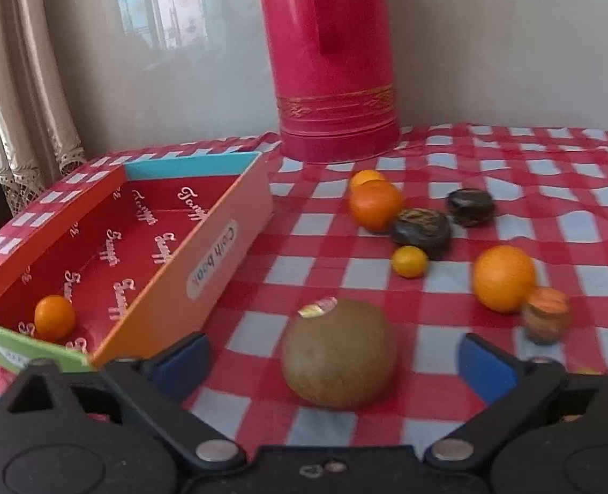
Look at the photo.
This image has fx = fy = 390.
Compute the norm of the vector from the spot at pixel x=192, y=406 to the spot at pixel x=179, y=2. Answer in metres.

It's about 0.582 m.

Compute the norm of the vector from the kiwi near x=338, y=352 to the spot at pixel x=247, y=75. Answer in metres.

It's about 0.505 m.

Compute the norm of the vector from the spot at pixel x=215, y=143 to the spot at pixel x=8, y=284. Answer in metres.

It's about 0.389 m.

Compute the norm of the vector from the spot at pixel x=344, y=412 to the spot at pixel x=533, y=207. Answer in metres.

It's about 0.238 m.

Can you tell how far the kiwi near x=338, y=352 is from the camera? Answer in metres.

Roughly 0.169 m.

